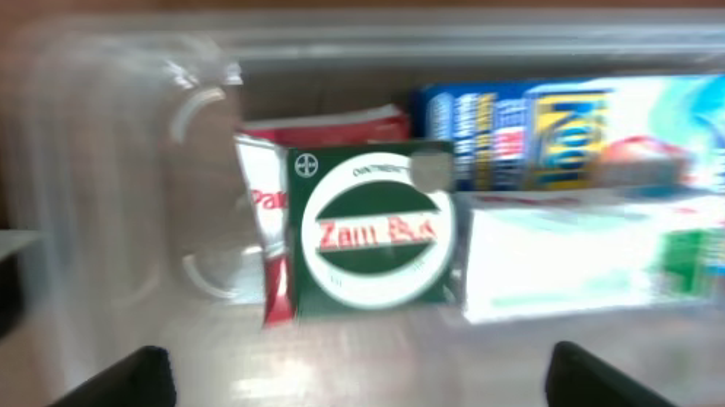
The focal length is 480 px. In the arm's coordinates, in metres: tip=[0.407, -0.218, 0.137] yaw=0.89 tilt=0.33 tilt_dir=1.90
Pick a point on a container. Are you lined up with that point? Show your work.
Container: pixel (134, 89)
Going straight down, the gripper lands at: (307, 258)
Offset right in the picture ≈ -0.070 m
Offset up in the picture ≈ 0.060 m
Picture right, in the arm's axes = (cos(yaw), sin(yaw)) = (cos(0.89), sin(0.89)) = (0.629, 0.777)
Picture up, in the arm's axes = (-sin(yaw), cos(yaw)) = (-0.777, 0.629)
Move = offset right × picture right + offset up × picture up = -0.070 × (0.629, 0.777) + 0.060 × (-0.777, 0.629) = (-0.091, -0.017) m
New position = tip + move = (0.407, -0.218) + (-0.091, -0.017) = (0.316, -0.235) m
Distance to move = √((-0.091)² + (-0.017)²) = 0.093 m
Lined up (within 0.02 m)? 0.093 ≥ 0.02, so no
